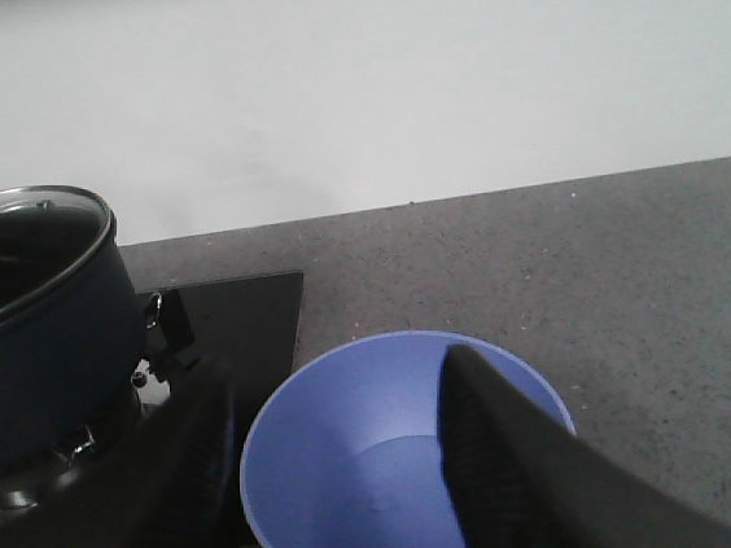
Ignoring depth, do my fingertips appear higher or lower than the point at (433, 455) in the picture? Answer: higher
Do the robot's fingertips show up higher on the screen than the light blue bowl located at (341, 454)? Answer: yes
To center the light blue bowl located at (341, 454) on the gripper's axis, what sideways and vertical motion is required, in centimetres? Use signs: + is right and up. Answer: (0.5, -17.6)
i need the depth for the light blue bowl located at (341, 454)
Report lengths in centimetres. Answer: 35.7
